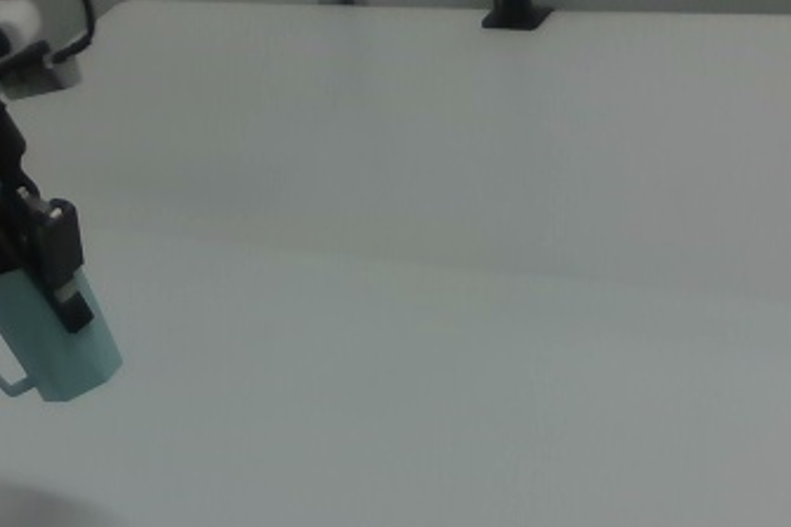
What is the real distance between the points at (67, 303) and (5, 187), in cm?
10.0
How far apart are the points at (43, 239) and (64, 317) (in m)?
0.078
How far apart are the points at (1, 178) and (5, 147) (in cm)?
2.1
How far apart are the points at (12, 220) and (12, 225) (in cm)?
0.5
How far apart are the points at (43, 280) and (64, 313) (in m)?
0.030
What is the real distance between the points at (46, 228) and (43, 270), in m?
0.054
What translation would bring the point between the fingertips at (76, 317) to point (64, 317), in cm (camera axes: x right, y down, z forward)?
-0.6, 0.0, -1.3
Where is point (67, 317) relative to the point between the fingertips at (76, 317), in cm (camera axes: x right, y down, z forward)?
-0.4, 0.0, -1.6
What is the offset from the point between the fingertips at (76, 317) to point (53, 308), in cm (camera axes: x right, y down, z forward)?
-1.6, -0.7, -0.7
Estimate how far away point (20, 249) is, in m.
0.971
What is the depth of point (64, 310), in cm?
100.3
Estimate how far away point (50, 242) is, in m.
0.949
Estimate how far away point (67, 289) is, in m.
0.996
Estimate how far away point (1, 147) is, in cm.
94.0
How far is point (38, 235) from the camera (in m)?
0.948
